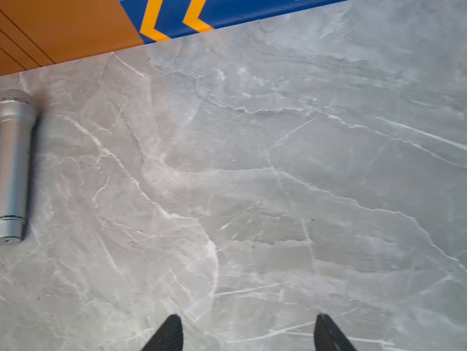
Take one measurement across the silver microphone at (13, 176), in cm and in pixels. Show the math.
Actual size ~ 22.8 cm
Endpoints: (12, 244), (16, 89)
Size in pixels = sqrt((16 - 12)**2 + (244 - 89)**2) = 155 px
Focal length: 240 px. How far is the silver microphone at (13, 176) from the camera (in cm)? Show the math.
Distance from the camera = focal length * actual size / size in pixels = 240 * 22.8 / 155 = 35.3 cm
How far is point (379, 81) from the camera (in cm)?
28.3
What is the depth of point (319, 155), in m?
0.264
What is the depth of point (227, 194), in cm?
27.0
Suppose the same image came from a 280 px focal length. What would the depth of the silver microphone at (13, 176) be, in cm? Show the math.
Distance from the camera = focal length * actual size / size in pixels = 280 * 22.8 / 155 = 41.2 cm
